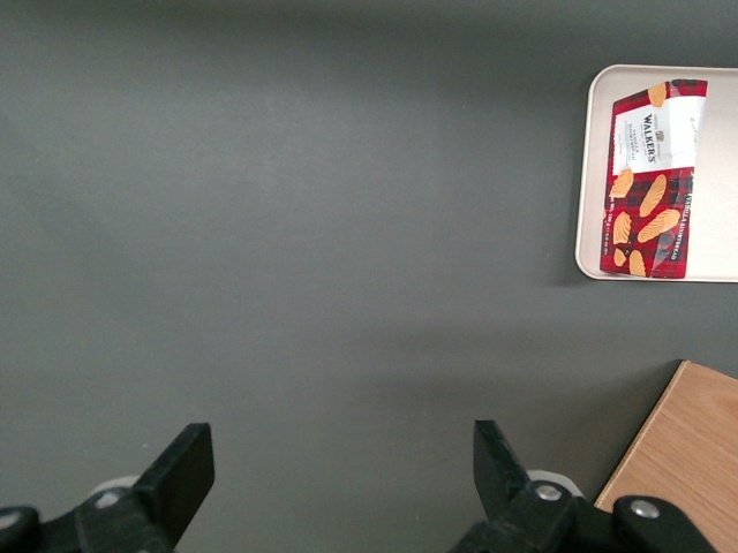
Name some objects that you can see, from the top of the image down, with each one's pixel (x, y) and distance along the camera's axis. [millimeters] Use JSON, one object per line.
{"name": "red cookie packet", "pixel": [654, 134], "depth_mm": 491}
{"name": "white tray", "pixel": [713, 248], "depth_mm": 585}
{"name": "brown wooden board", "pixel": [685, 454], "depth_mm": 534}

